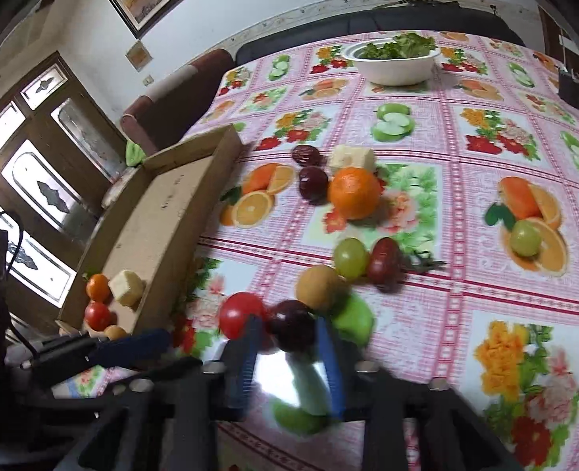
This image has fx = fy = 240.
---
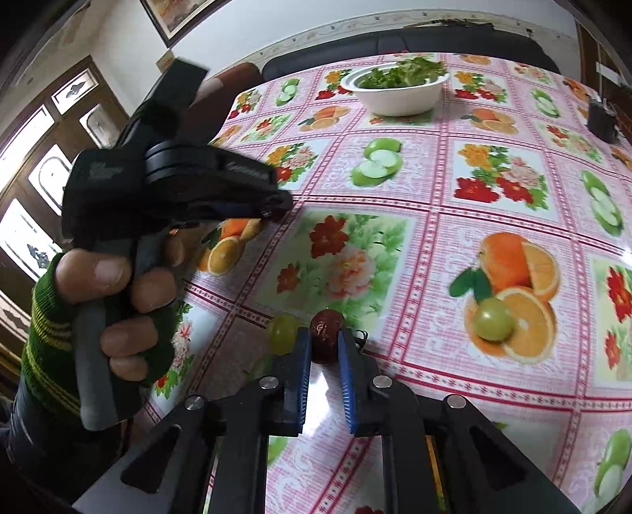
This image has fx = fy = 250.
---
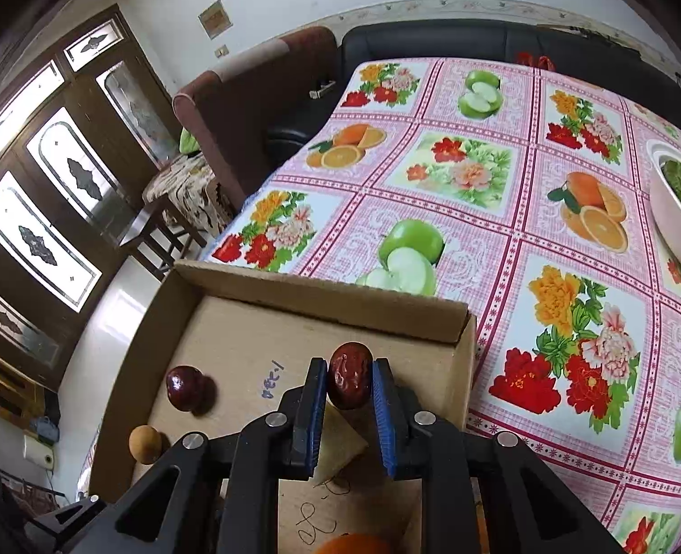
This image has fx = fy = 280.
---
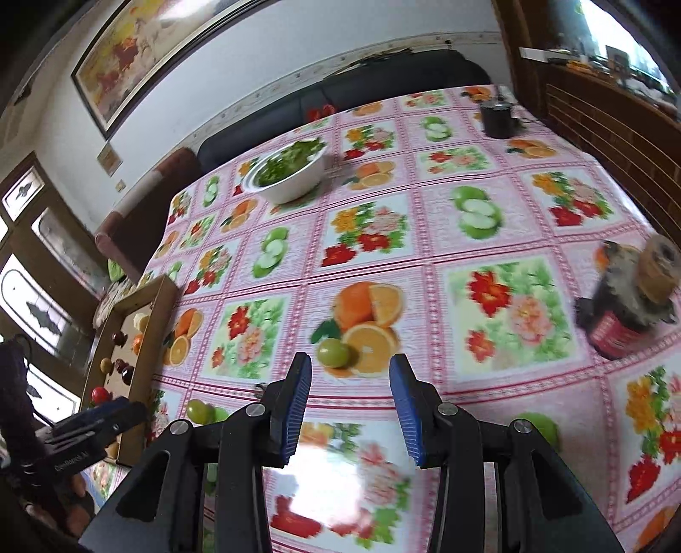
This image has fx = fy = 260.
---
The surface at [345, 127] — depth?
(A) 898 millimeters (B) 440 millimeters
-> (B)
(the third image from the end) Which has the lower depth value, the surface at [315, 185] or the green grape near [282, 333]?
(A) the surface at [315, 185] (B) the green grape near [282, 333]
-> (B)
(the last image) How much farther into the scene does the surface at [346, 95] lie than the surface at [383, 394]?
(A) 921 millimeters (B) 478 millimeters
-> (A)
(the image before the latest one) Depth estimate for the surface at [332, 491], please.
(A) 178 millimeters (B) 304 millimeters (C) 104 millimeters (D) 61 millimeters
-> (C)
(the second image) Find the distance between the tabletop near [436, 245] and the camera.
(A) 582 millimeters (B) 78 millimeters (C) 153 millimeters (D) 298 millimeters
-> (C)
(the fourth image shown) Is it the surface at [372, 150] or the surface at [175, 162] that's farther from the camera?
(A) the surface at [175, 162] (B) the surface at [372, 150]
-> (A)
